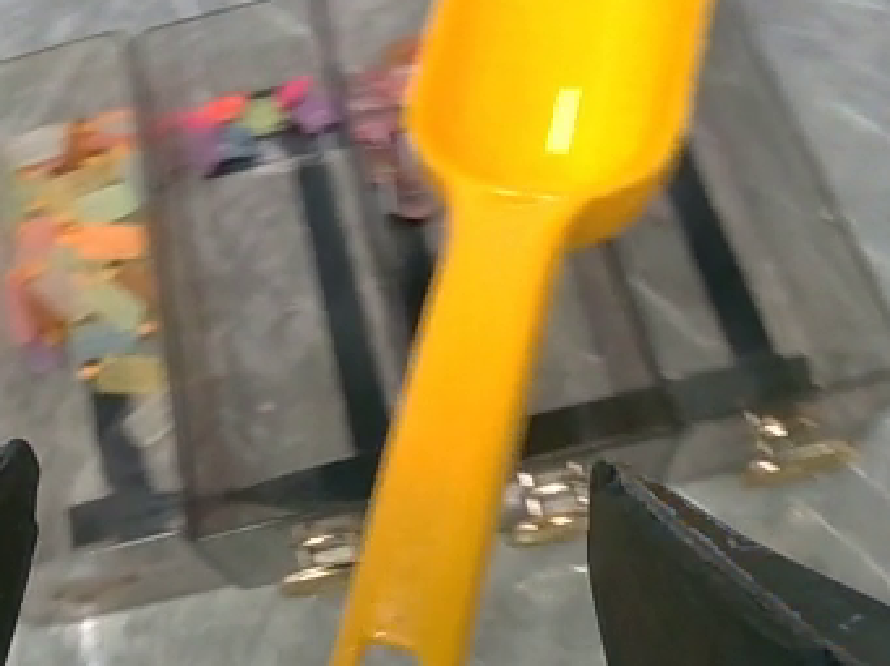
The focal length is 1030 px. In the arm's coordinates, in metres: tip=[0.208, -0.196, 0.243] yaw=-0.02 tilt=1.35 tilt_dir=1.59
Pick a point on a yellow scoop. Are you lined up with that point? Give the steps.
Yellow scoop: pixel (559, 53)
Spot straight below the gripper: (344, 545)
Gap right in the image ≈ 0.047 m
Gap up in the image ≈ 0.127 m
Image right, in the arm's axes = (cos(yaw), sin(yaw)) = (cos(-0.02), sin(-0.02)) = (1.000, -0.020)
Image up, in the arm's axes = (-sin(yaw), cos(yaw)) = (0.020, 1.000)
Move = gap right * image right + gap up * image up = 0.047 * (1.000, -0.020) + 0.127 * (0.020, 1.000) = (0.050, 0.126) m
Target = tip + move = (0.208, -0.196) + (0.050, 0.126) = (0.258, -0.070) m
Distance to move = sqrt(0.050^2 + 0.126^2) = 0.136 m
Lined up (within 0.02 m)? 0.136 >= 0.02, so no
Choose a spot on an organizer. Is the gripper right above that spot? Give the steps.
Organizer: pixel (724, 338)
Spot straight below the gripper: (344, 545)
Gap right in the image ≈ 0.118 m
Gap up in the image ≈ 0.138 m
Image right, in the arm's axes = (cos(yaw), sin(yaw)) = (cos(-0.02), sin(-0.02)) = (1.000, -0.020)
Image up, in the arm's axes = (-sin(yaw), cos(yaw)) = (0.020, 1.000)
Move = gap right * image right + gap up * image up = 0.118 * (1.000, -0.020) + 0.138 * (0.020, 1.000) = (0.121, 0.136) m
Target = tip + move = (0.208, -0.196) + (0.121, 0.136) = (0.329, -0.060) m
Distance to move = sqrt(0.121^2 + 0.136^2) = 0.182 m
Lined up (within 0.02 m)? 0.182 >= 0.02, so no
